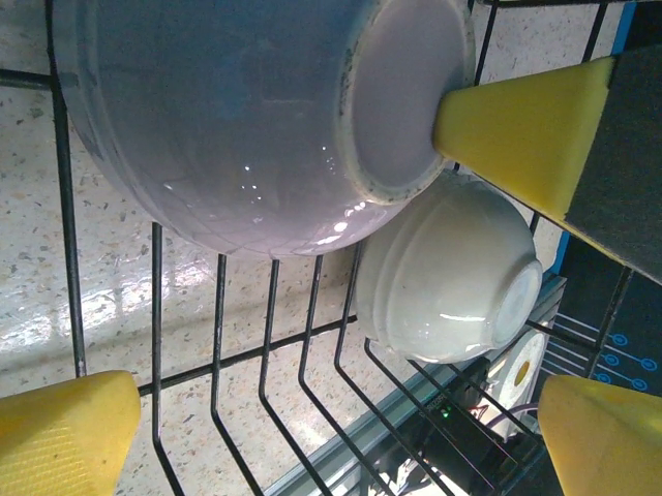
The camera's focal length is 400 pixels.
**Question:** remaining TCP advance to the lilac bowl at (x=228, y=124)? Report lengths in metres. Just the number.
**Answer:** 0.016

**Question:** Is the target, the lilac bowl at (x=228, y=124), left or right of where the fingers are?
**Answer:** left

**Question:** Give the up/down error between the gripper's forward axis and the lilac bowl at (x=228, y=124), measured in the wrist camera view. Report lengths in metres. Just the number. Use signs: + is up.
**Answer:** 0.058

